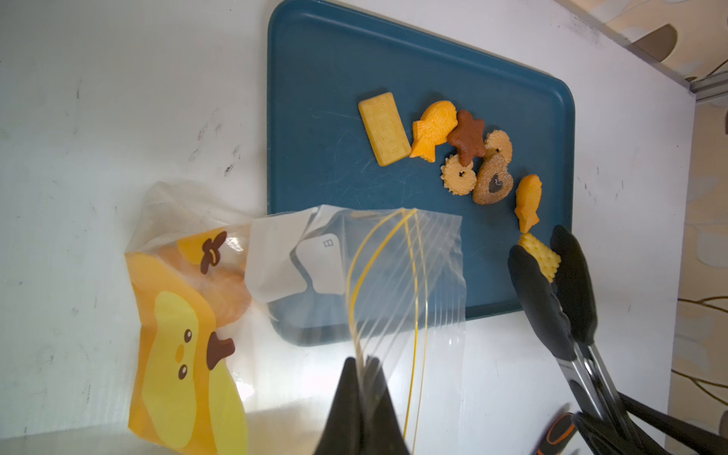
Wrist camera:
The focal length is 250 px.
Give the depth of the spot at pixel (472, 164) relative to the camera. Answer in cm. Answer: Close to 26.9 centimetres.
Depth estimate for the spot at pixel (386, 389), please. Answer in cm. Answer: Roughly 7.7 centimetres.
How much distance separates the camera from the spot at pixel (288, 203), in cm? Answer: 20.9 centimetres from the camera.
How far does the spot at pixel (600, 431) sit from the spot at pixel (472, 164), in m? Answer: About 0.252 metres.
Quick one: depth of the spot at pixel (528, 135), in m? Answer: Roughly 0.311 metres from the viewpoint.
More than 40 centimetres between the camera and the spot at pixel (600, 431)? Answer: no
